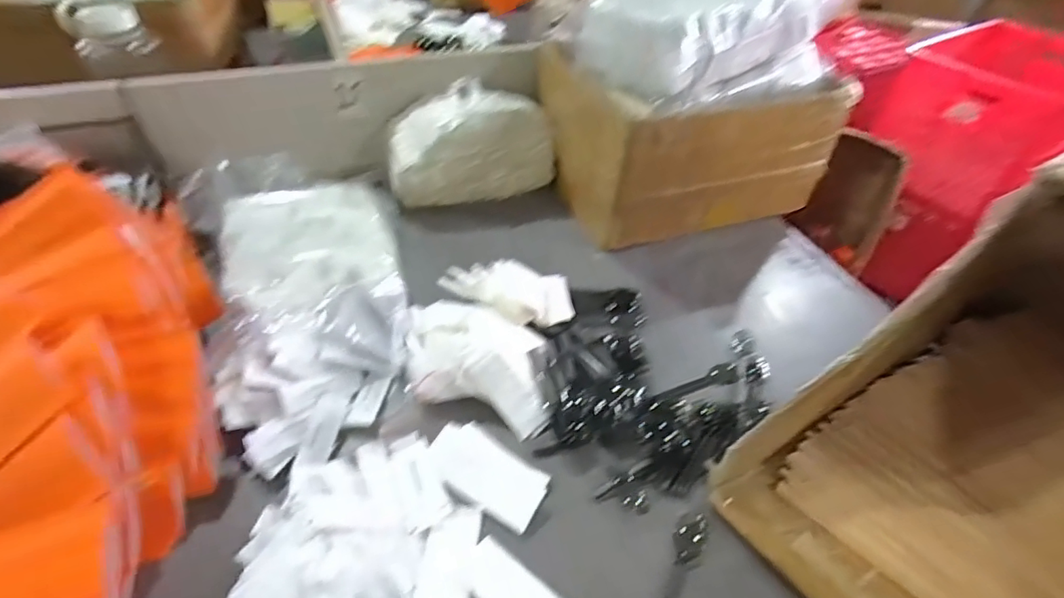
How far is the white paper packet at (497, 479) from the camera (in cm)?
52.9
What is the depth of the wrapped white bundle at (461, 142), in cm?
86.7
